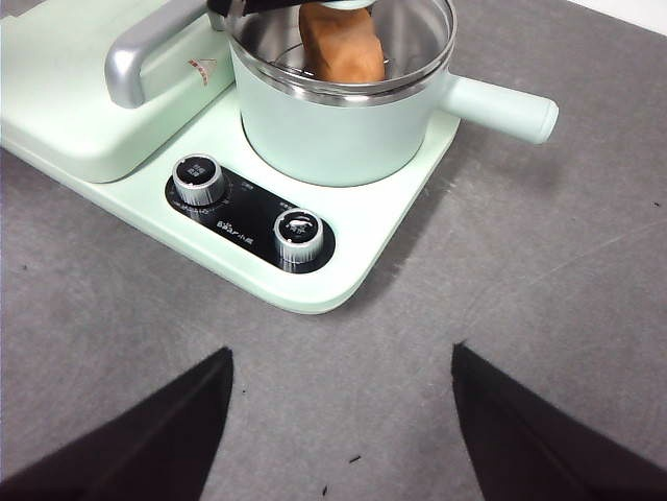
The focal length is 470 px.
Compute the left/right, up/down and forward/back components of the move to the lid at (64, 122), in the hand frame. left: 193 millimetres, then up: 35 millimetres, then forward: 233 millimetres
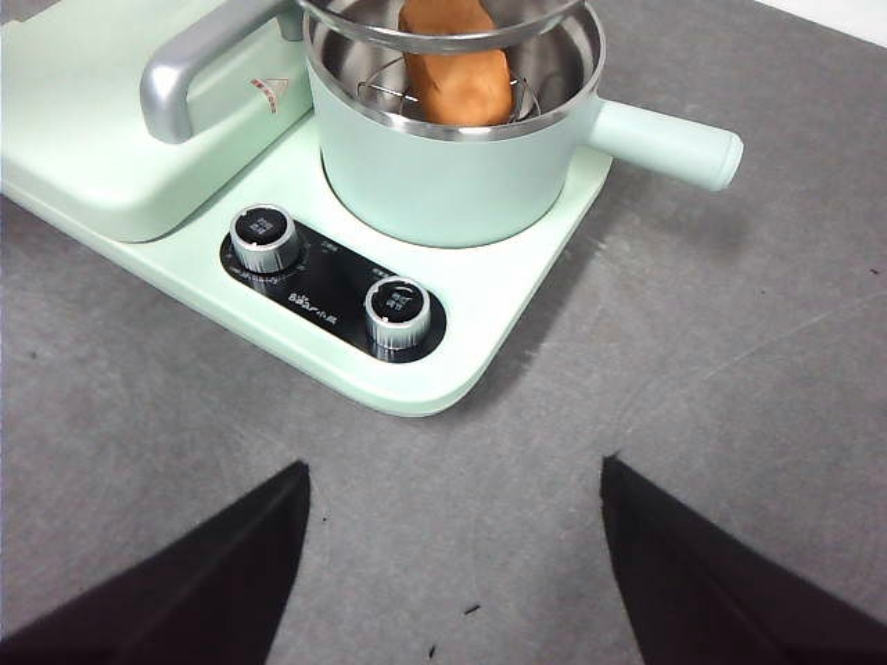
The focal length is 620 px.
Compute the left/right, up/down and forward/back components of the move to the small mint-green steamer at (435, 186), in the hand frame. left: 10 millimetres, then up: 26 millimetres, then forward: 216 millimetres
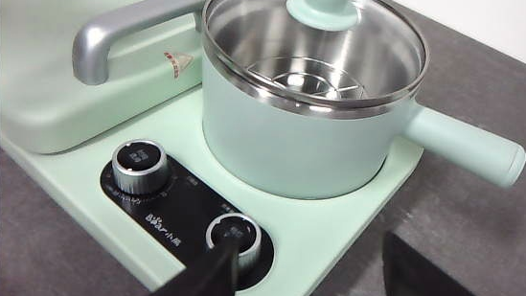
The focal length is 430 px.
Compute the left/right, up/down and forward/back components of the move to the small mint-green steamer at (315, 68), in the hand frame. right: 5 millimetres, then up: 0 millimetres, then forward: 257 millimetres
